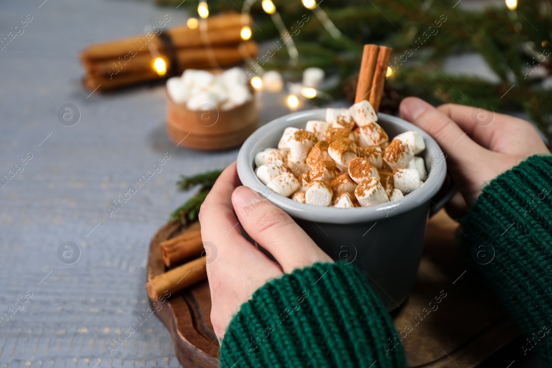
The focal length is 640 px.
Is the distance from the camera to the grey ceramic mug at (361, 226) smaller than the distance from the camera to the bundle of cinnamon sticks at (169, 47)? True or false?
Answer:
True.
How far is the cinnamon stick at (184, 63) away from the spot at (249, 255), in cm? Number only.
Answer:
32.7
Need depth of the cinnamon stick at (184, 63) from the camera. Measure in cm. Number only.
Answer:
57.6
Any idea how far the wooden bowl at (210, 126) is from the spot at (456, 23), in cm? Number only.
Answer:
20.7
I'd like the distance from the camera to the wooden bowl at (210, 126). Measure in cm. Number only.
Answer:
47.3
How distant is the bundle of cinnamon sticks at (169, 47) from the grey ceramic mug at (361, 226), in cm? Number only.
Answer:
33.6
